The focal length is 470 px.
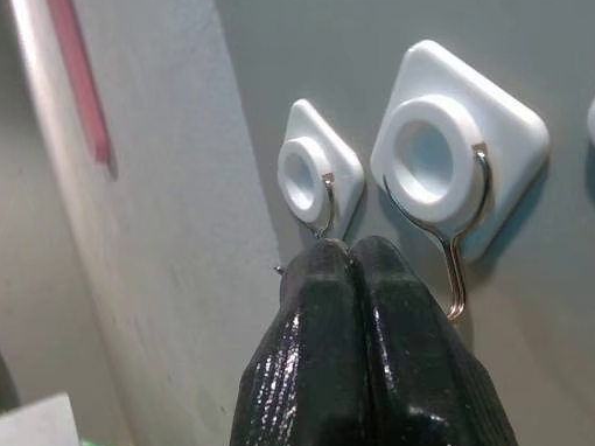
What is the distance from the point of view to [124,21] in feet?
1.186

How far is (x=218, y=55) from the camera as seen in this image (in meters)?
0.227

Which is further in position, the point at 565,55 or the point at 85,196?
the point at 85,196

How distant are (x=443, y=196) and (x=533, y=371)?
4.4cm

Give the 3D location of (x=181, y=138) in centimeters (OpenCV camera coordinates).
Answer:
(-7.6, -5.5, 31.6)

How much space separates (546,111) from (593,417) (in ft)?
0.204

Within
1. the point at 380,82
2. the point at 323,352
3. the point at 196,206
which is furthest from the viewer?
the point at 196,206

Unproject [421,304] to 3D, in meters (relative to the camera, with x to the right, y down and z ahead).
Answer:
(0.019, 0.013, 0.073)

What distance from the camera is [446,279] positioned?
0.400 ft

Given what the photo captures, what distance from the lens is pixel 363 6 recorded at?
0.412ft

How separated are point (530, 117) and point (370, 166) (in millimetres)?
56

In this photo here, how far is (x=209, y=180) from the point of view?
11.46 inches

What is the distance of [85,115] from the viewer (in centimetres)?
55.9

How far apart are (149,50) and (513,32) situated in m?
0.287

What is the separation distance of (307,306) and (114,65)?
16.77 inches

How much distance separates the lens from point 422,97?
107mm

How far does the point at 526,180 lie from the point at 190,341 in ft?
1.365

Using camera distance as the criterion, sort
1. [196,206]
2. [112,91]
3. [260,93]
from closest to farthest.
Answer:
[260,93], [196,206], [112,91]

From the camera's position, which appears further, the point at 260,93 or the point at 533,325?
the point at 260,93

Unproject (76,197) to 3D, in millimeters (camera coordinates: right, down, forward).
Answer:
(-445, -50, 972)

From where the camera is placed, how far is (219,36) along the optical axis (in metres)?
0.220

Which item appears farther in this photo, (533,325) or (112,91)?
(112,91)

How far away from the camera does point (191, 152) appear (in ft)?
1.005
